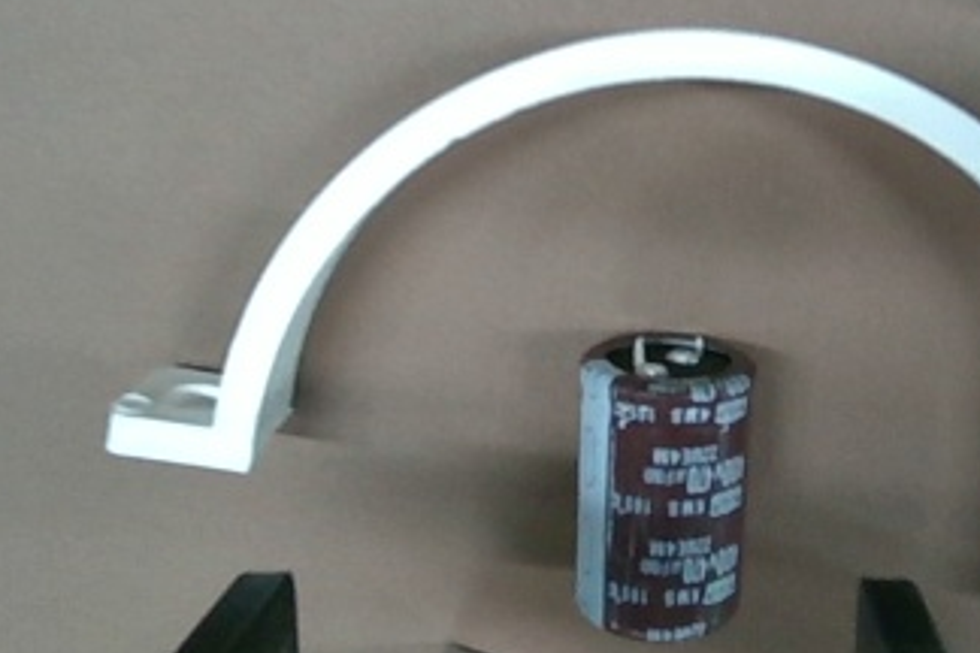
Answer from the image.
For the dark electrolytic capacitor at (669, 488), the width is 28 mm.
